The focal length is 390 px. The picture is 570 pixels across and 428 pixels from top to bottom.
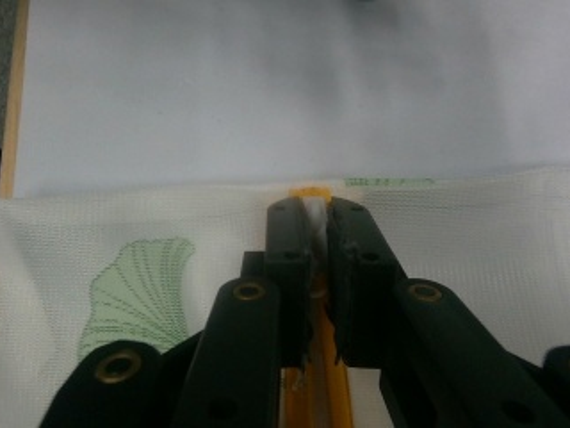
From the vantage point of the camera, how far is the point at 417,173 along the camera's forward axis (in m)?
0.121

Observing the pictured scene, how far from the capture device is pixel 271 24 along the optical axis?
13.4cm

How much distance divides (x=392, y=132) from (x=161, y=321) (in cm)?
9.1

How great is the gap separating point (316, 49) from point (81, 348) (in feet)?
0.389

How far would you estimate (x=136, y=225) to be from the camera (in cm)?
11.6

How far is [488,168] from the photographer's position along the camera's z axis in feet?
0.399

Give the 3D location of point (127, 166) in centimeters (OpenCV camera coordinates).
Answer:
(-5.0, -1.5, 12.0)

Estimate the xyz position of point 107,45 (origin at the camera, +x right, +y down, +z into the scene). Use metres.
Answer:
(-0.061, -0.058, 0.130)

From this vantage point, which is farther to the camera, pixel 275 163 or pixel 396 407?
pixel 275 163

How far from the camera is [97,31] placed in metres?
0.132

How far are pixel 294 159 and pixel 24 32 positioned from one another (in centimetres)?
10.5

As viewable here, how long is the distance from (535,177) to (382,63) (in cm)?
6.0

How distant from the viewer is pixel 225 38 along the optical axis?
13.2cm

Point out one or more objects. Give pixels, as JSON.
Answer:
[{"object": "orange zipper tape", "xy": [309, 191]}]

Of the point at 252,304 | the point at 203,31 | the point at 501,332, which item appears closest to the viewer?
the point at 252,304

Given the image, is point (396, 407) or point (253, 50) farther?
point (253, 50)

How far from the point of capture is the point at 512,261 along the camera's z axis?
11.6 centimetres

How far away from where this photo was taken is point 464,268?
11.5 centimetres
